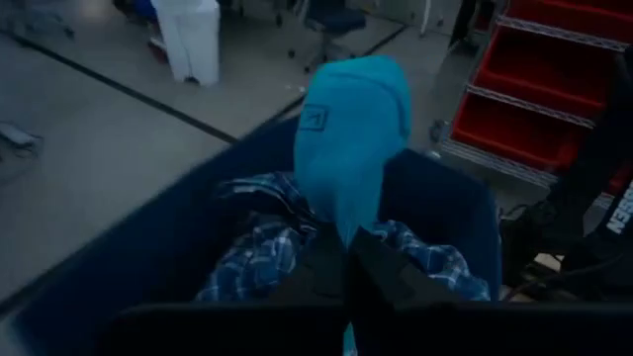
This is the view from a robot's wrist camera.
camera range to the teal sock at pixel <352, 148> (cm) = 11
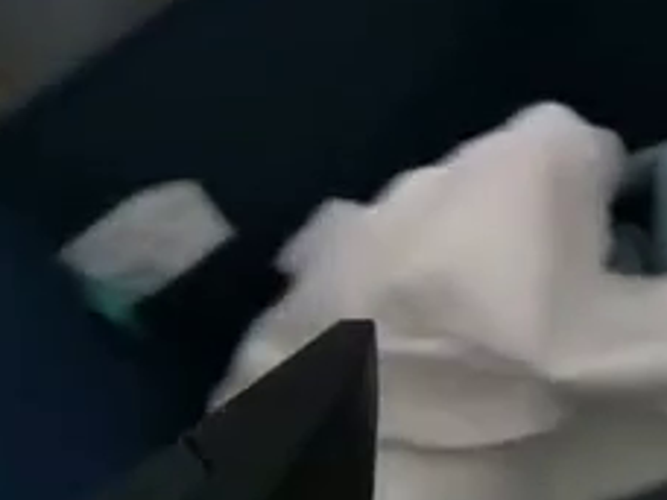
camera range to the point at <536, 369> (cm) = 24
